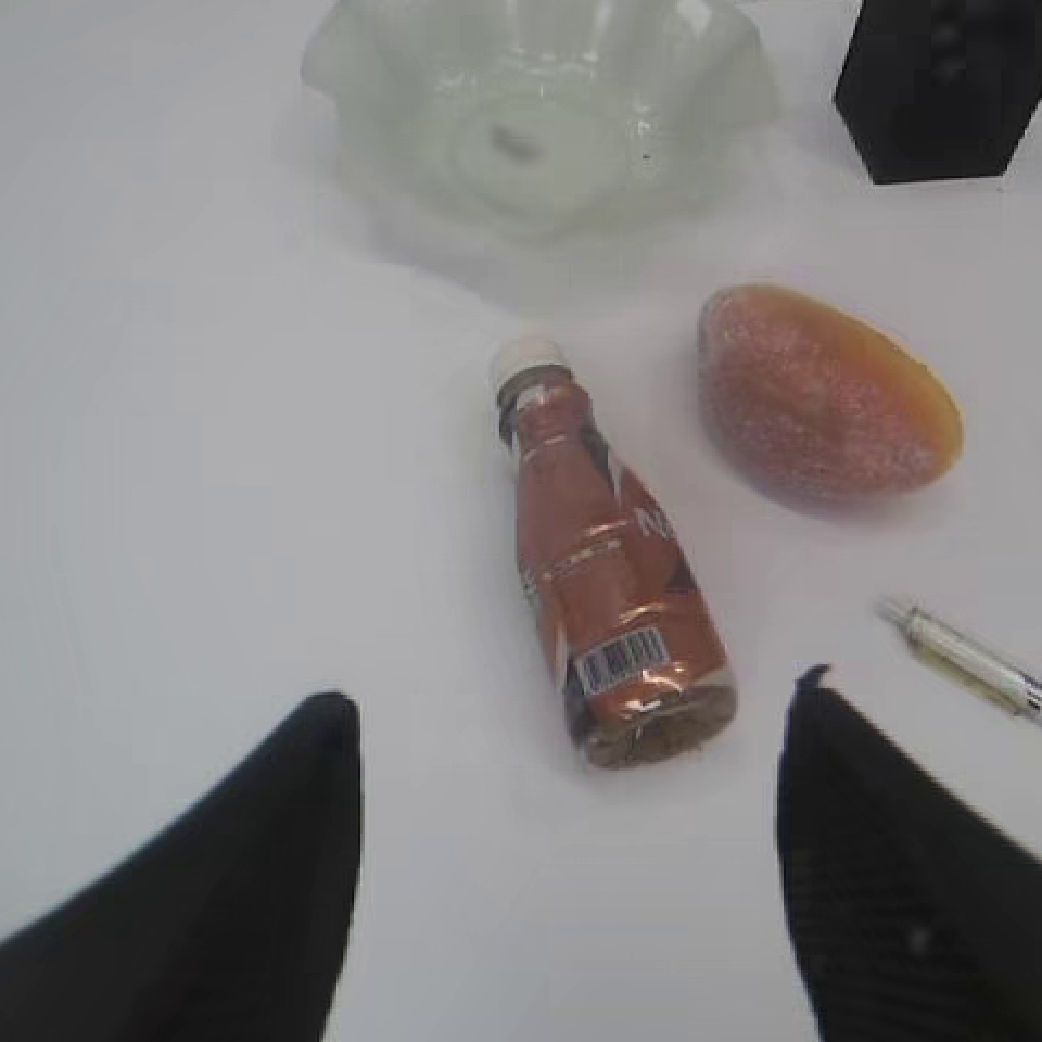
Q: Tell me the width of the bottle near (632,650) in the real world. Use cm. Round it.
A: 5 centimeters
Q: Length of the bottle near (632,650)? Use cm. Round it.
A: 16 centimeters
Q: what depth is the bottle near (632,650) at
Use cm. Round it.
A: 33 centimeters
